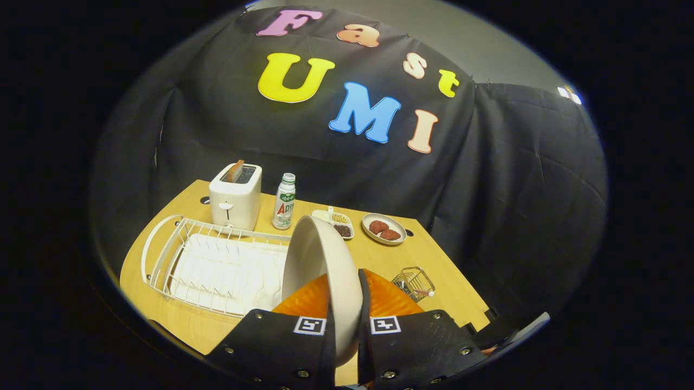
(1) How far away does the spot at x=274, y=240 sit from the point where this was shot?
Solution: 44.7 centimeters
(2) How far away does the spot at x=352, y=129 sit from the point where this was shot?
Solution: 79.5 centimeters
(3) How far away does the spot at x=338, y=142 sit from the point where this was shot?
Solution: 80.3 centimeters
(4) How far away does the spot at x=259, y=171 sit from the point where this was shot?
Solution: 48.3 centimeters
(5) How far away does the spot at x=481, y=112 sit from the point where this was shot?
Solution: 85.9 centimeters
